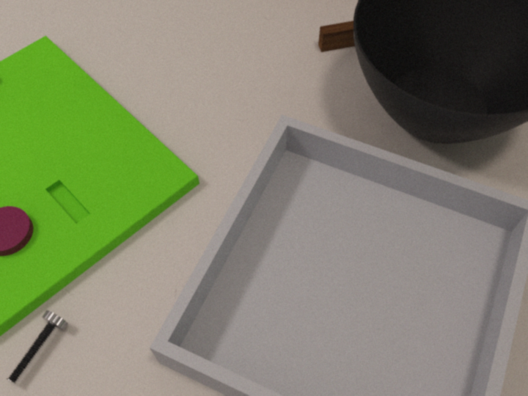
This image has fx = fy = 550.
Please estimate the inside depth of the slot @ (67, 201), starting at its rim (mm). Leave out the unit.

5

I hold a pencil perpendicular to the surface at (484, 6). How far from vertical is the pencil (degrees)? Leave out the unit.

67

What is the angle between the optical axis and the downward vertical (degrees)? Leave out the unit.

32

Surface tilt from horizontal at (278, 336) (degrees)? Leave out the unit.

0

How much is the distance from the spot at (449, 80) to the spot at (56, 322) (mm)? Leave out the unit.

319

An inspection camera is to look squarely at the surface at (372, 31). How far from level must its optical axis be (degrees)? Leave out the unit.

25

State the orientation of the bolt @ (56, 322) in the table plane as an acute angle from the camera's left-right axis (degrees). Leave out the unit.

63

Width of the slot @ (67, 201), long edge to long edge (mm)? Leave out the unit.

11

